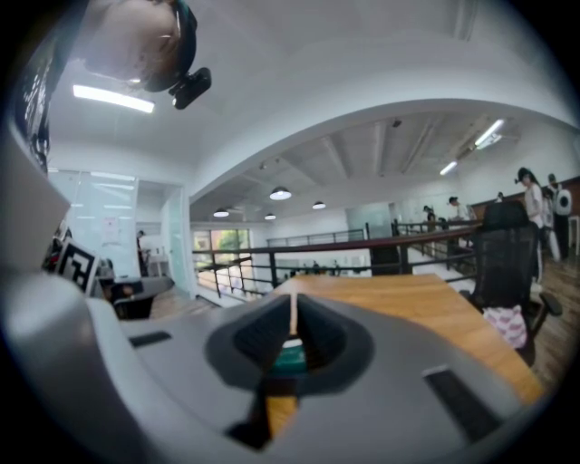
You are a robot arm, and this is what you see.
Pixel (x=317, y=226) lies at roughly 738.4 cm from the camera.
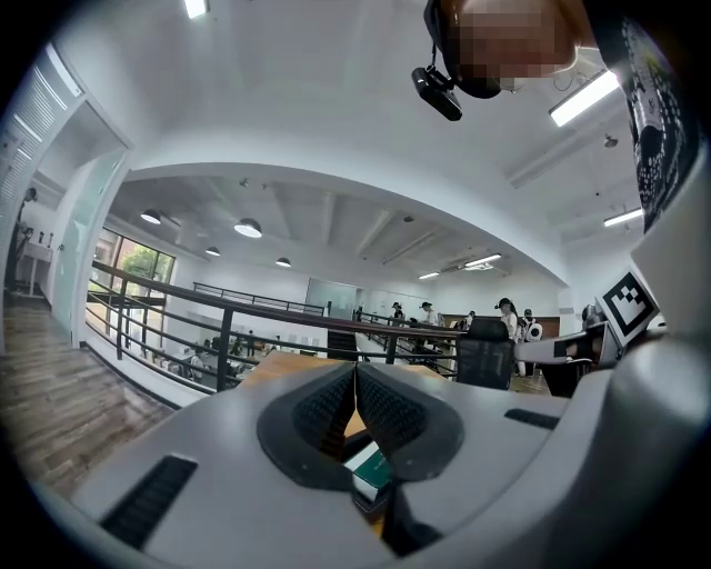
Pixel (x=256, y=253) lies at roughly 642.0 cm from the camera.
